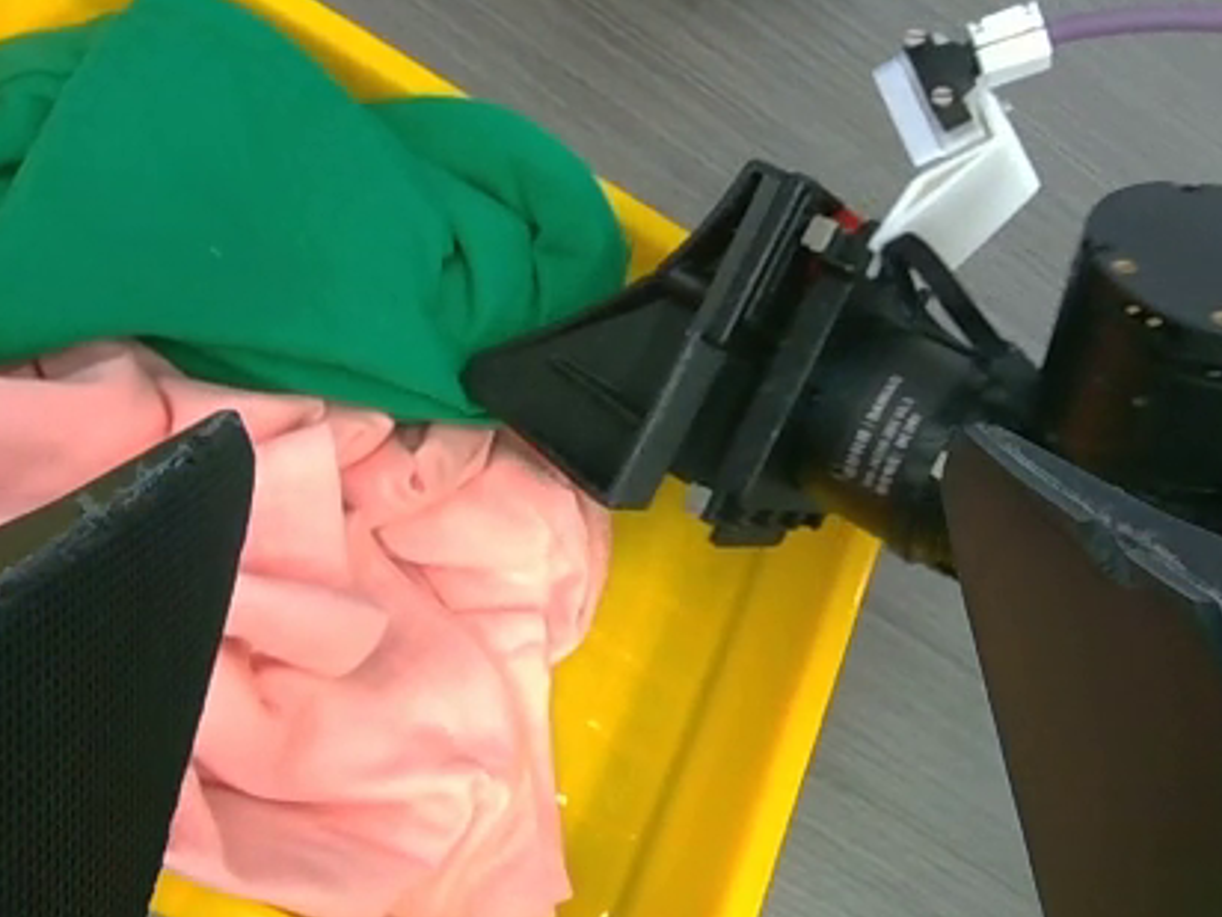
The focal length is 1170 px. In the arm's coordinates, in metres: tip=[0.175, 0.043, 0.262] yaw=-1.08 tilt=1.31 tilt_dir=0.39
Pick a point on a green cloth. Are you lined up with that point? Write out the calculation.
Green cloth: pixel (146, 173)
Going straight down, the gripper lands at: (360, 647)
Gap right in the image ≈ -0.073 m
Gap up in the image ≈ 0.128 m
Image right, in the arm's axes = (cos(yaw), sin(yaw)) = (cos(-1.08), sin(-1.08)) = (0.471, -0.882)
Image up, in the arm's axes = (-sin(yaw), cos(yaw)) = (0.882, 0.471)
Move = gap right * image right + gap up * image up = -0.073 * (0.471, -0.882) + 0.128 * (0.882, 0.471) = (0.079, 0.125) m
Goal = tip + move = (0.175, 0.043) + (0.079, 0.125) = (0.254, 0.168) m
Length of the move = sqrt(0.079^2 + 0.125^2) = 0.148 m
Lined up (within 0.02 m)? 0.148 >= 0.02, so no
